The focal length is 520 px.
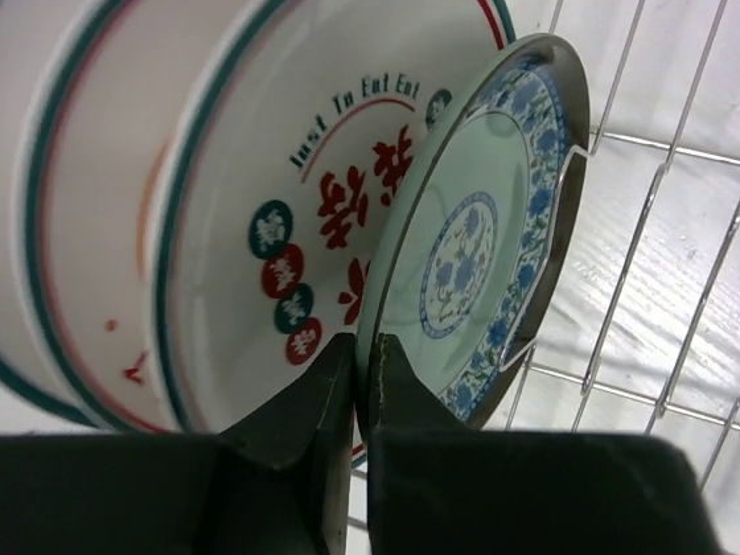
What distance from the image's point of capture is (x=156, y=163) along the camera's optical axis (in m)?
0.14

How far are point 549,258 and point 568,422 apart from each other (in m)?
0.09

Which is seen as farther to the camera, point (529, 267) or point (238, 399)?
point (529, 267)

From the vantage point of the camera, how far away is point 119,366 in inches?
5.61

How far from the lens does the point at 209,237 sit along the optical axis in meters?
0.12

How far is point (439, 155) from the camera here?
0.12 m

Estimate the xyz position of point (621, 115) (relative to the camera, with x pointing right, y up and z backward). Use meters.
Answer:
(0.110, 0.071, -0.223)

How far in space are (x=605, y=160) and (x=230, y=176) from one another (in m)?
0.18

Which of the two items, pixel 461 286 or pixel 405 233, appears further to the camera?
pixel 461 286

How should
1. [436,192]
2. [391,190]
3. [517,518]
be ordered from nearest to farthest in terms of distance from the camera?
[517,518]
[436,192]
[391,190]

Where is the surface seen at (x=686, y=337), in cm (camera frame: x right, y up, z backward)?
(14.6, -2.8, -23.4)

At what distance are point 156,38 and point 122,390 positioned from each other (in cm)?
9.2

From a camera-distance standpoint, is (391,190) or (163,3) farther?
(391,190)

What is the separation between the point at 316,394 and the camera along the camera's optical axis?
0.10m

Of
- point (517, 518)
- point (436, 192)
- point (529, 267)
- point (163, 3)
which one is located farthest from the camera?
point (529, 267)

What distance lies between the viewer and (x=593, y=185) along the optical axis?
0.23 metres

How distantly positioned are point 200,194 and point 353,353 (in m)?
0.05

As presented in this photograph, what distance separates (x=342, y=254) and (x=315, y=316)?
0.02 meters

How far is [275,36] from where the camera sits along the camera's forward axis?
110 mm

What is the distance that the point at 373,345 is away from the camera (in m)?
0.13

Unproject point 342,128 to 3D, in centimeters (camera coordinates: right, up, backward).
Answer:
(-0.8, 4.2, -14.6)

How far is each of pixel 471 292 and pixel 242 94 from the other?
0.11m

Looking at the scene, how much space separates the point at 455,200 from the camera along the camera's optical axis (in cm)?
15.2
